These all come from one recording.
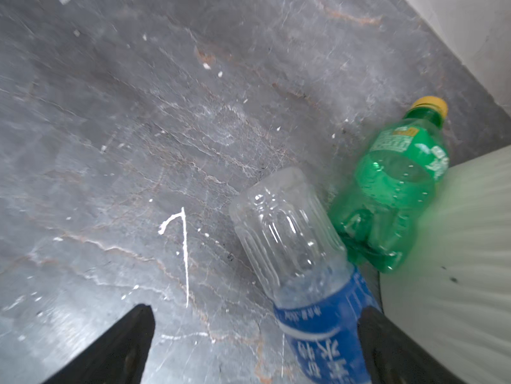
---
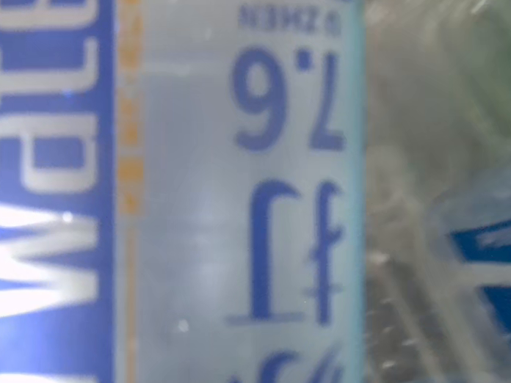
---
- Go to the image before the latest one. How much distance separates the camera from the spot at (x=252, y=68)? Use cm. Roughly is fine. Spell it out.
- Twenty-one centimetres.
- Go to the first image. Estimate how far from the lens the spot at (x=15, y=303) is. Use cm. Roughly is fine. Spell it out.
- Fourteen centimetres.
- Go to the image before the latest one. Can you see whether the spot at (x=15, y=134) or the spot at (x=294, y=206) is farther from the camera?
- The spot at (x=15, y=134).
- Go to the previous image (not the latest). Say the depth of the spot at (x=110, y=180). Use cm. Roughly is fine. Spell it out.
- Seventeen centimetres.
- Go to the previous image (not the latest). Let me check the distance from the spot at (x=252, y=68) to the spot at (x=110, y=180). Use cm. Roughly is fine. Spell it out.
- Sixteen centimetres.
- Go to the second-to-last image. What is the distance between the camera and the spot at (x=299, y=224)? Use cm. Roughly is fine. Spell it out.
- Thirteen centimetres.
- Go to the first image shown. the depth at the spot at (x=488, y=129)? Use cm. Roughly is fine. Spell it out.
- Twenty-seven centimetres.
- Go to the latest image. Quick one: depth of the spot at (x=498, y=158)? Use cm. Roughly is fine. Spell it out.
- Fourteen centimetres.
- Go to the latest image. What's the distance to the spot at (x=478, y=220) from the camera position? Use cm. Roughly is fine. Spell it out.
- Fifteen centimetres.
